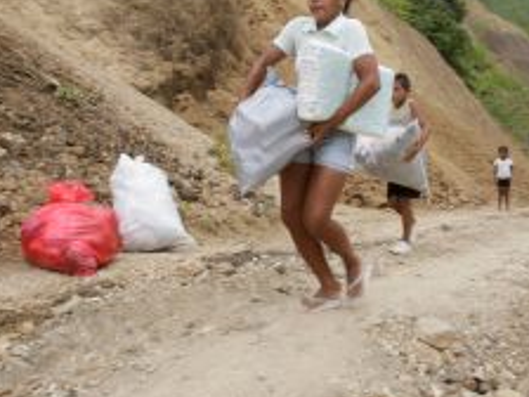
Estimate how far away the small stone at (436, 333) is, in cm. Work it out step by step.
Opposite edges: (414, 324), (458, 342)
Physical size ~ 22.0 cm
Size in the image = sqrt((458 - 414)**2 + (342 - 324)**2) = 48 px
Focal length ~ 820 px
Distance = focal length * physical size / size in the image = 820 * 22.0 / 48 = 375.8 cm
